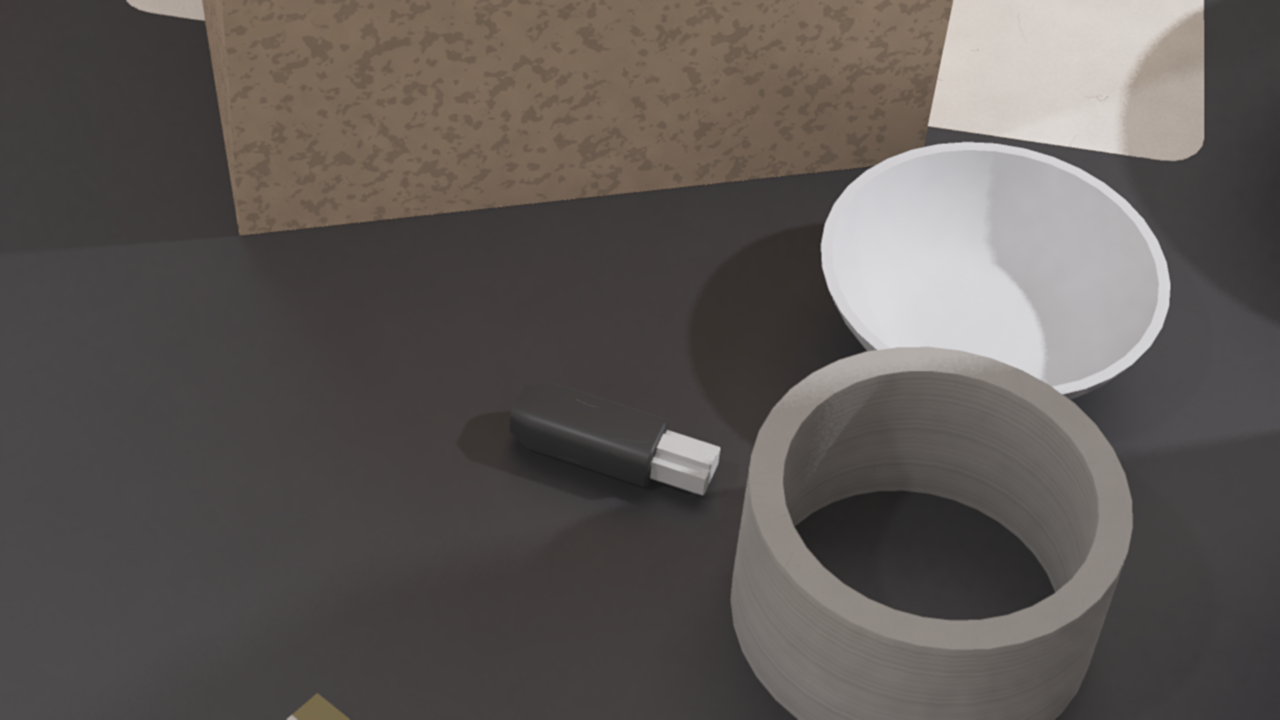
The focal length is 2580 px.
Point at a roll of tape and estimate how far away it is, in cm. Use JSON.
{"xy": [961, 456], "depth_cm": 66.4}
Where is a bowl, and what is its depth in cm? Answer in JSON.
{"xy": [997, 263], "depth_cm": 72.9}
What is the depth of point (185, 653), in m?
0.63
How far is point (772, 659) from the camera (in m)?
0.62
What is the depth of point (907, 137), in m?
0.75
